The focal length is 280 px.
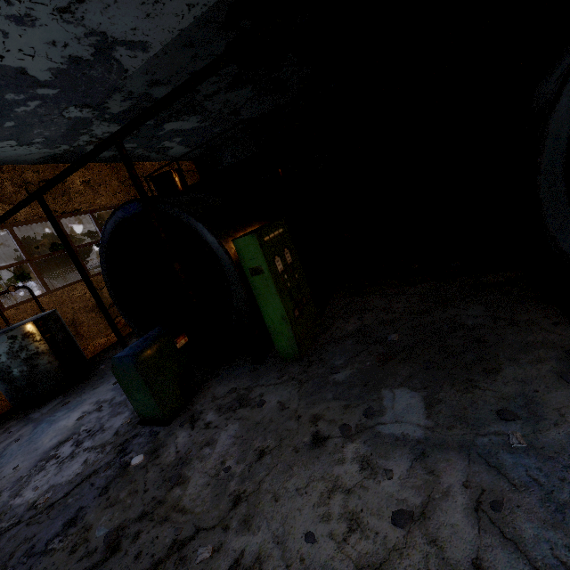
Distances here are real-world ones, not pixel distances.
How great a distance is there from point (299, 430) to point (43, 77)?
8.68 meters

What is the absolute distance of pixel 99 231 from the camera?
38.2 ft

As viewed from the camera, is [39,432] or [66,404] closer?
[39,432]

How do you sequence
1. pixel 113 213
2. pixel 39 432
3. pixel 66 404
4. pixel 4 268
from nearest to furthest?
pixel 113 213 < pixel 39 432 < pixel 66 404 < pixel 4 268

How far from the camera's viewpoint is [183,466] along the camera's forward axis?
3812 mm

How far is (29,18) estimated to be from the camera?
4.71 m

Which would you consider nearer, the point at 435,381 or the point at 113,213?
the point at 435,381

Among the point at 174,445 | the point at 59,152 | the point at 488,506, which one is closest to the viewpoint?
the point at 488,506

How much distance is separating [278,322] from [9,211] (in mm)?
6167

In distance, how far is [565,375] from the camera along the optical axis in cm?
306

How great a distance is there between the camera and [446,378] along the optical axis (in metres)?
3.65

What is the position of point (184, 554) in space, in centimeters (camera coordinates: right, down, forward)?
(-96, 259, 274)

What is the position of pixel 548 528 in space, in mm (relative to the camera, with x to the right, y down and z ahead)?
(1878, 1738, 2033)

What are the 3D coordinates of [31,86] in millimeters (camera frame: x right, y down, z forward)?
(-5574, -4359, 6270)

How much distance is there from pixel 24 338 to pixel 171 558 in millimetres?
7473

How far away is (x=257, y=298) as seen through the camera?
505cm

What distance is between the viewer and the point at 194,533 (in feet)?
9.50

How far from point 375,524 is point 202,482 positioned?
2082mm

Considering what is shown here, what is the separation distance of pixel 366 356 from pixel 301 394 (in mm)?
1229

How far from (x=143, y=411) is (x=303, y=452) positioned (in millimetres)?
3170

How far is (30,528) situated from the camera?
3.73 meters

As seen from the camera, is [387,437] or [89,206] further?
[89,206]
